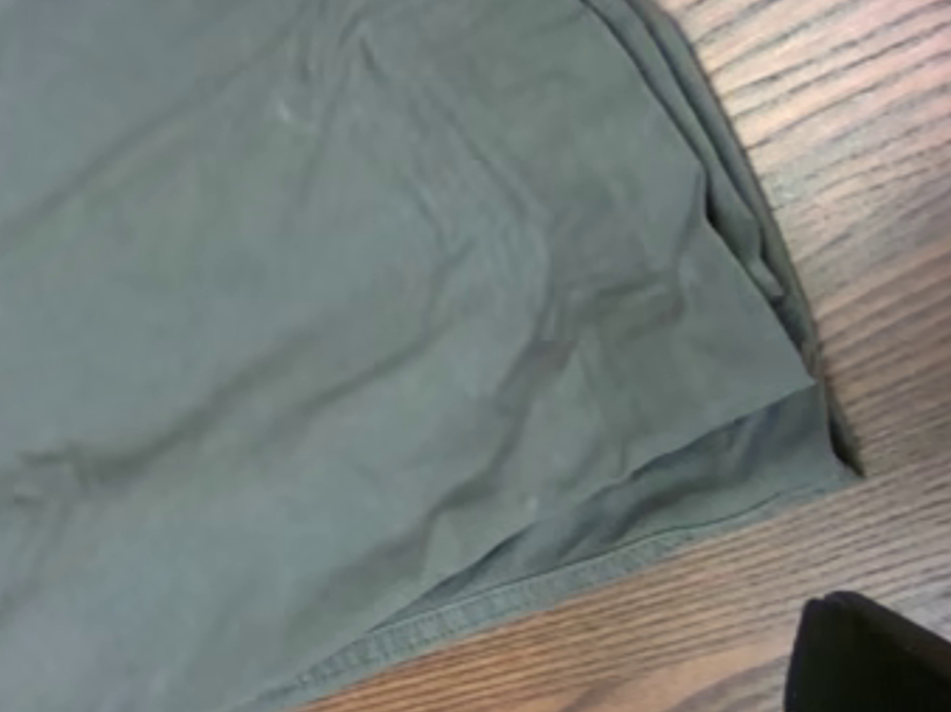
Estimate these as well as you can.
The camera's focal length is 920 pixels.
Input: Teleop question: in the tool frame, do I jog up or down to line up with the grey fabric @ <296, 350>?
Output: down
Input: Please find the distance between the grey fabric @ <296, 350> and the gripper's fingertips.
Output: 21.1 centimetres
